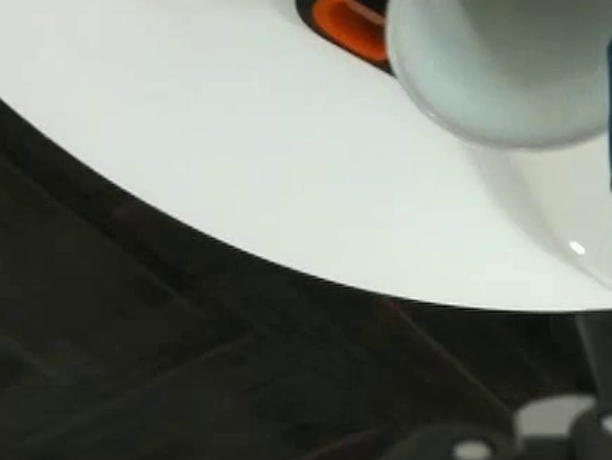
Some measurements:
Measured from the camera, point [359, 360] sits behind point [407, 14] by 145cm.
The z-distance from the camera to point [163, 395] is 190cm.
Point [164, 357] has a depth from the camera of 182cm.
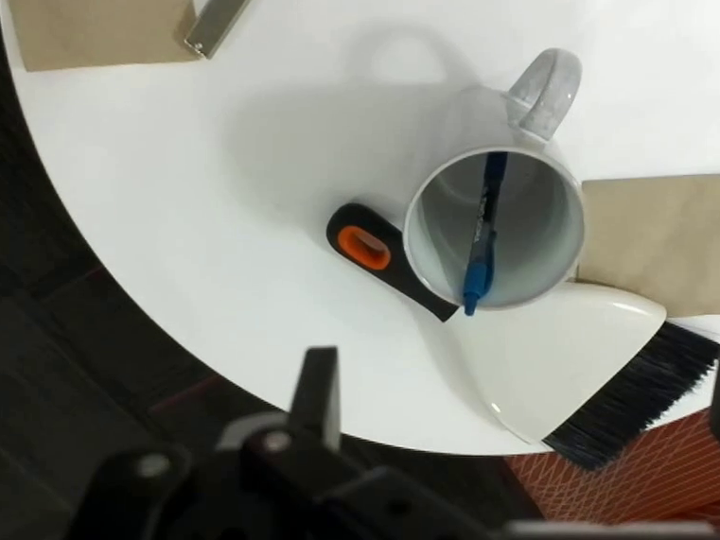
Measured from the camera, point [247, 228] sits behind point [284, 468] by 37cm.
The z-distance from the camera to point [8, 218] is 131cm.
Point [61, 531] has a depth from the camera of 173cm.
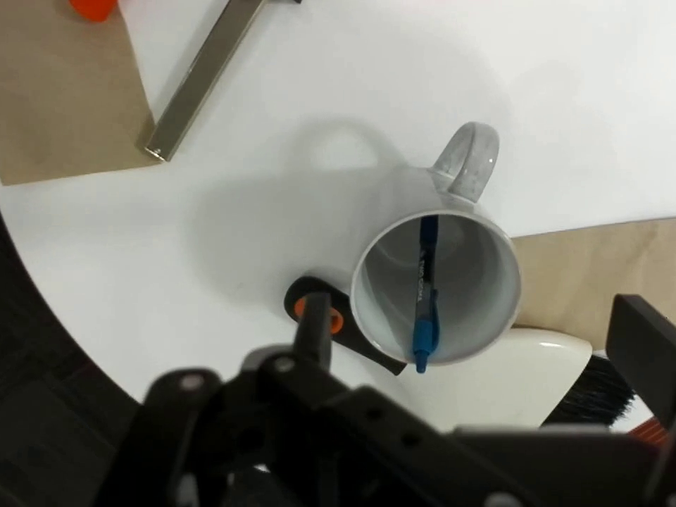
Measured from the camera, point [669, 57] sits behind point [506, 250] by 7cm.
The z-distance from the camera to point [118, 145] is 35cm.
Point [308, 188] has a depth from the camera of 37cm.
